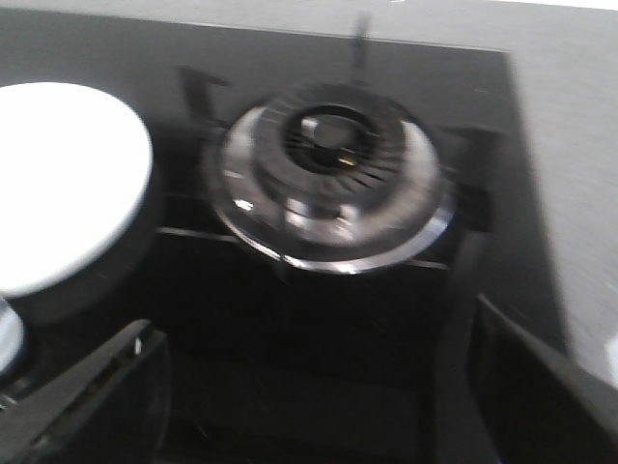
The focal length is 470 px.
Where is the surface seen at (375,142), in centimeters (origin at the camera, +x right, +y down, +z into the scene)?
(4.8, -5.4, 32.9)

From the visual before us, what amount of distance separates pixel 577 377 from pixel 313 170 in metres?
0.247

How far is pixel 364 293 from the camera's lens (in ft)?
0.951

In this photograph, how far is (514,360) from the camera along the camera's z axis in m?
0.093

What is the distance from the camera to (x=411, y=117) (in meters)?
0.370

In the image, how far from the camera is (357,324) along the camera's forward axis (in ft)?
0.909

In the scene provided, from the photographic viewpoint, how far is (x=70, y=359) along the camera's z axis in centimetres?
26.1

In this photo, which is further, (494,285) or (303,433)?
(494,285)

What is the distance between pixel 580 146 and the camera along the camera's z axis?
381mm

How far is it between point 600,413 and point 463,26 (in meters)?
0.485

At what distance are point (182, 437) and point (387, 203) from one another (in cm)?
18.5

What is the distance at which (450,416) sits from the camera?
247 mm

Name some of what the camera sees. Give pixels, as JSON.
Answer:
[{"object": "plate", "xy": [58, 185]}]

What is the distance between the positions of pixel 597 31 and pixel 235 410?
1.642 ft

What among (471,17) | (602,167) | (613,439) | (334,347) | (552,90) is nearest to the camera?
(613,439)

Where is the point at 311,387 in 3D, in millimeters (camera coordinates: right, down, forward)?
(3, 89, 254)

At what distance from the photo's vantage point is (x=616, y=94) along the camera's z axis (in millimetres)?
423
